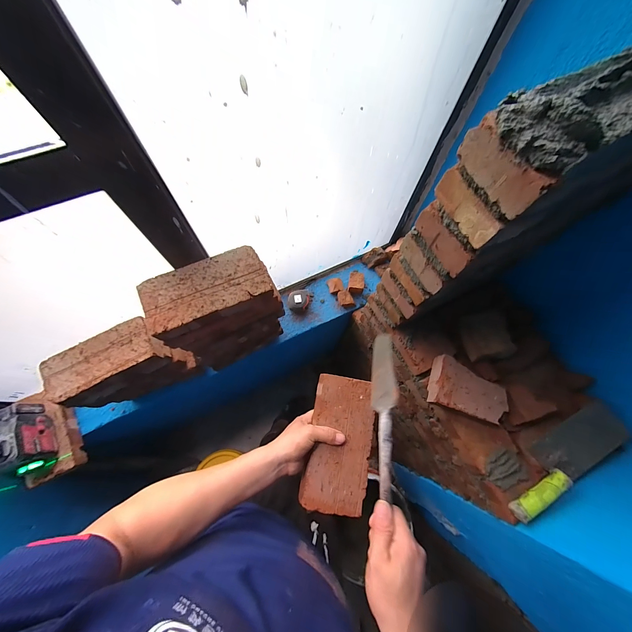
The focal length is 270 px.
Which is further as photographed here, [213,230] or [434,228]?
[213,230]

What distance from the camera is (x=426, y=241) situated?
411 mm

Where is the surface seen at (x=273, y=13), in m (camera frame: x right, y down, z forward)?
(-0.045, -0.322, 0.285)

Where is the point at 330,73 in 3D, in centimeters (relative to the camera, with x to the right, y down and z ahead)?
(1.9, -32.9, 36.3)

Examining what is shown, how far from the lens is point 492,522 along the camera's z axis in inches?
23.87

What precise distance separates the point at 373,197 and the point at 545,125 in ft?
1.486

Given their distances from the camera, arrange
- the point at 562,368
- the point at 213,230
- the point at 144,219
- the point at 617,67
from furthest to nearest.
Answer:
the point at 562,368 → the point at 213,230 → the point at 144,219 → the point at 617,67

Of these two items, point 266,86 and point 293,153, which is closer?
point 266,86

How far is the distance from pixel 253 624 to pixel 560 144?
0.505m

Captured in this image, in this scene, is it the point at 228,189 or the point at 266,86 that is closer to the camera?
the point at 266,86

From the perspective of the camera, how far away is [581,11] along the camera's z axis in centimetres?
35.4

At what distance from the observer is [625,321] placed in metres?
0.516

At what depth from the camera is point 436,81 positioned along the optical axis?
1.485 feet

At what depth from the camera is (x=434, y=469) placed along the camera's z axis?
31.55 inches

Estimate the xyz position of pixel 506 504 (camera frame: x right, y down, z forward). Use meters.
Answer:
(0.380, 0.376, 0.533)

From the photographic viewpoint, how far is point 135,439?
906mm

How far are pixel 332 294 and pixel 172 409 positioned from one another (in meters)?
0.736

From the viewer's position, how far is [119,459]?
0.884 m

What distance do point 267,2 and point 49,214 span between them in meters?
0.373

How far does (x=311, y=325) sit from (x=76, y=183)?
24.31 inches

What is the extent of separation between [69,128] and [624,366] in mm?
971

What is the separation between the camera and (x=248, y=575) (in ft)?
0.943

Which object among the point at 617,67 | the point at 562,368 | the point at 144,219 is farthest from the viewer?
the point at 562,368
